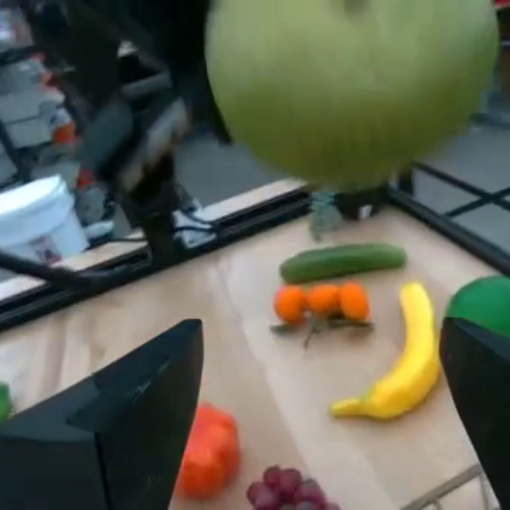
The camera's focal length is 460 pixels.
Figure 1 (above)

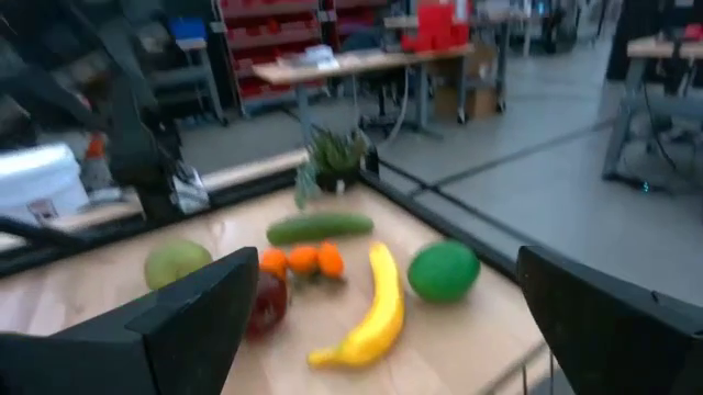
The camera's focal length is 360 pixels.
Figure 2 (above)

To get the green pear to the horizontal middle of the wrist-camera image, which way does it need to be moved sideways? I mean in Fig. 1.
left
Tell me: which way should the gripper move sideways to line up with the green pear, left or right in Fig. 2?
left
